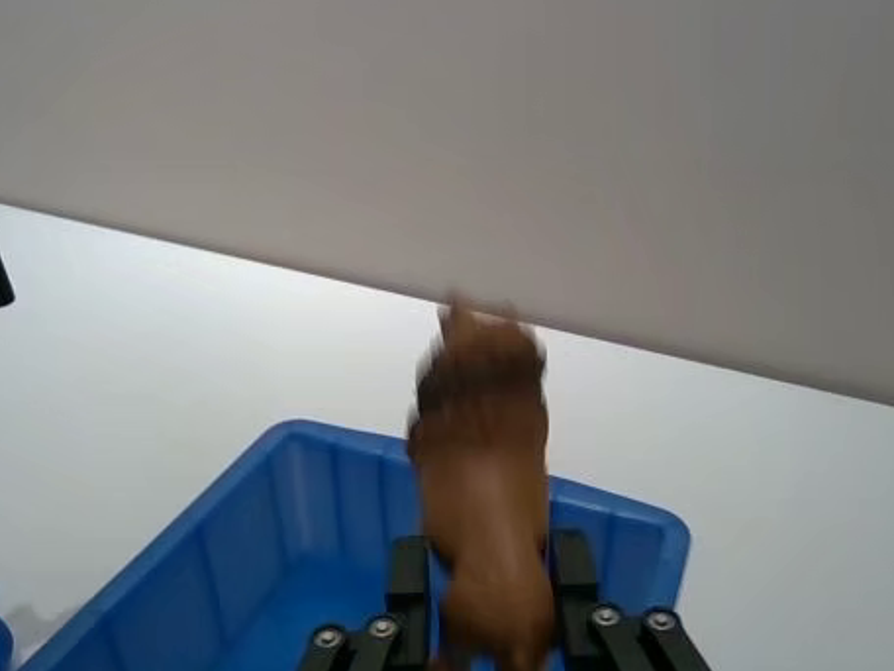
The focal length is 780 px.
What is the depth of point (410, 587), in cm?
15.1
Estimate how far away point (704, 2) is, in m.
0.429
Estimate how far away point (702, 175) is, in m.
0.474
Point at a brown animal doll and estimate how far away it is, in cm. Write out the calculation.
Location: (481, 424)
Opposite edges: (472, 312), (486, 653)
Apparent size = √((486 - 472)² + (653 - 312)²) = 341 px
Actual size ≈ 7.0 cm
Depth = focal length · actual size / apparent size = 780 · 7.0 / 341 = 16.0 cm
